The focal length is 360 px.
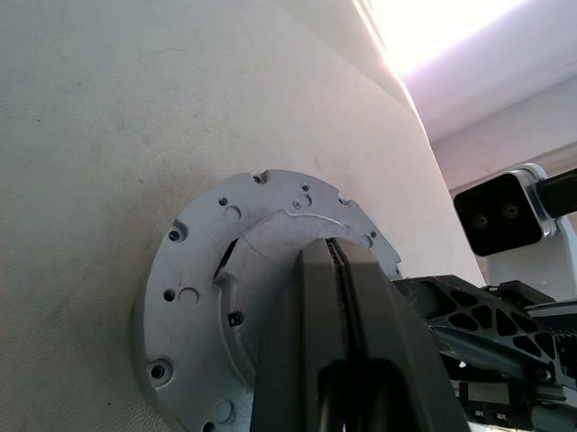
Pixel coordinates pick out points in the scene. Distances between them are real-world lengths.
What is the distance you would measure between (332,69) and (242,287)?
0.302m

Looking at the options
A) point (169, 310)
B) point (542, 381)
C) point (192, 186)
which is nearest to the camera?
point (169, 310)

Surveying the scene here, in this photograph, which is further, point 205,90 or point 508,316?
point 205,90

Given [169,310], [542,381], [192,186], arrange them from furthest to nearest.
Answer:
[192,186]
[542,381]
[169,310]

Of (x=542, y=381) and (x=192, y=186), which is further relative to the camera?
(x=192, y=186)

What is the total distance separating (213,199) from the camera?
0.351 feet

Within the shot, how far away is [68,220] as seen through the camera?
0.357 ft

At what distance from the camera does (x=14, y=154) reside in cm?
10.3

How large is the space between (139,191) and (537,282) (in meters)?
0.191

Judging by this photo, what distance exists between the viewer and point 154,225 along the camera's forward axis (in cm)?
13.2

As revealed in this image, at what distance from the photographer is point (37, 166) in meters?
0.107

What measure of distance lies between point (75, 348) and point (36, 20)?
0.373 feet

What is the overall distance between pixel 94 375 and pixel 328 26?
39.4 cm

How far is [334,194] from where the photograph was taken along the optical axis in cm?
13.8

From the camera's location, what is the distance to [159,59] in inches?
6.46

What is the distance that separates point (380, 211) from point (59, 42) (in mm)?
255

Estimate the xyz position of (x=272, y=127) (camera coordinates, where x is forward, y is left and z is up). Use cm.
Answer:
(22.1, 1.2, 5.7)

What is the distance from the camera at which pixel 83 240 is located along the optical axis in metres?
0.110

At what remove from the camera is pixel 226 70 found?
204 millimetres

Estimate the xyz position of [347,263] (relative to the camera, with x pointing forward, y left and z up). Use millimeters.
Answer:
(85, -13, -11)

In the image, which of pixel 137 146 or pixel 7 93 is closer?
pixel 7 93

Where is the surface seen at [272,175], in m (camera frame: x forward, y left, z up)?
(0.125, 0.007, 0.015)

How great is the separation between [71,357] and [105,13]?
138 millimetres
